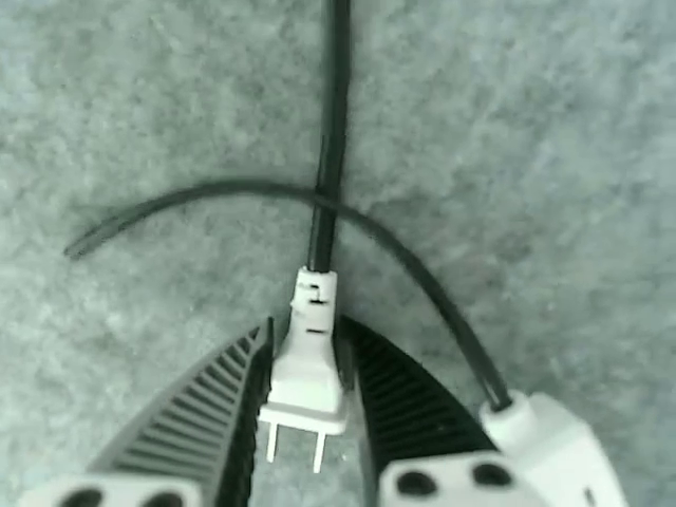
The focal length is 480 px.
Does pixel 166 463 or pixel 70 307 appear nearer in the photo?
pixel 166 463

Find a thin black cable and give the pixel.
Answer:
(211, 192)

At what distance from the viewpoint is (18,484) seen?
13.2 centimetres

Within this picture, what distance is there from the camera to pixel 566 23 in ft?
0.280

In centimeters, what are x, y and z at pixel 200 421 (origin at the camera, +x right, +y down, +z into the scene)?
(-2.3, 3.1, 8.7)

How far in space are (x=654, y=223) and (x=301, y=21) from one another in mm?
81

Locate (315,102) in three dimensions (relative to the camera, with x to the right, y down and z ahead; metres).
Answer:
(-0.002, -0.028, 0.092)

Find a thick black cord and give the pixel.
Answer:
(332, 107)

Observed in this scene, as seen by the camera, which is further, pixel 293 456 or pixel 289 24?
pixel 293 456

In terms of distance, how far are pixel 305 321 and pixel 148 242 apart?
0.038m

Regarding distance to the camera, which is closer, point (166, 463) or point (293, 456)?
point (166, 463)

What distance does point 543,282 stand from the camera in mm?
103

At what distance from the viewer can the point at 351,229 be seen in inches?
3.96

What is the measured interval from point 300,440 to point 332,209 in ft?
0.202

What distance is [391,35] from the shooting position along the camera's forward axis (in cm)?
8.7

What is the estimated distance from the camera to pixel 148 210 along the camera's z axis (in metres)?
0.100

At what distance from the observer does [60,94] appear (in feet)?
0.306

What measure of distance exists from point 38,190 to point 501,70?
9.5 centimetres

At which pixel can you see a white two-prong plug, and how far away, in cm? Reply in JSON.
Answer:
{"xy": [305, 380], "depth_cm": 10.6}

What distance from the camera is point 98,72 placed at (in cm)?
9.1
